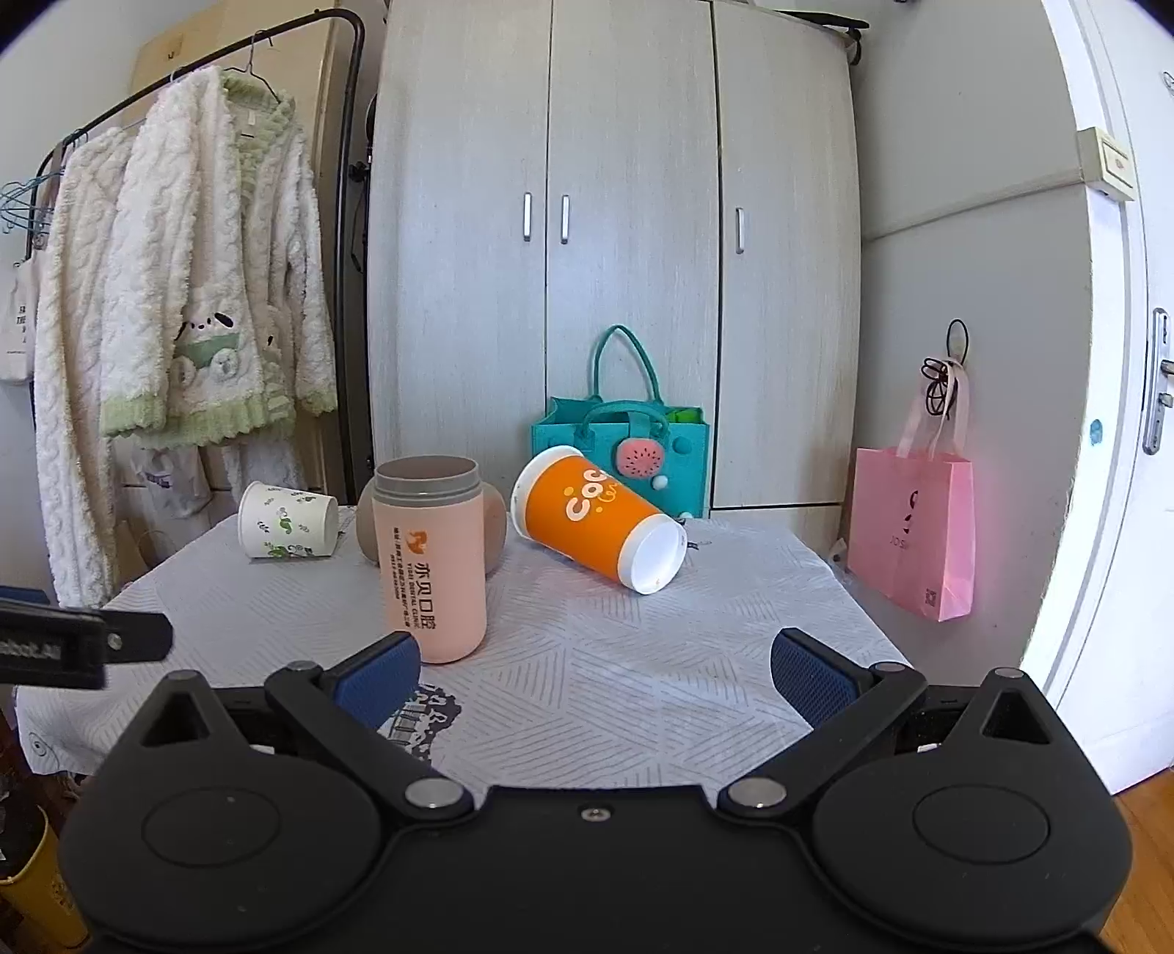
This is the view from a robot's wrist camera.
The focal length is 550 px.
> From the image, estimate how long the pale pink cup at (425, 501) really is. [centimetres] Round it.
12 cm
> Work out how long the orange cup at (564, 505) is. [centimetres] Round it.
15 cm
> Tell me the width of the orange cup at (564, 505) in the real world. [centimetres] Round it.
7 cm
> What's farther from the viewpoint: the pale pink cup at (425, 501) or the orange cup at (564, 505)?
The orange cup
> Could you check which is nearer to the camera, the tall grey wardrobe at (580, 166) or the white printed cup at (279, 521)?
The white printed cup
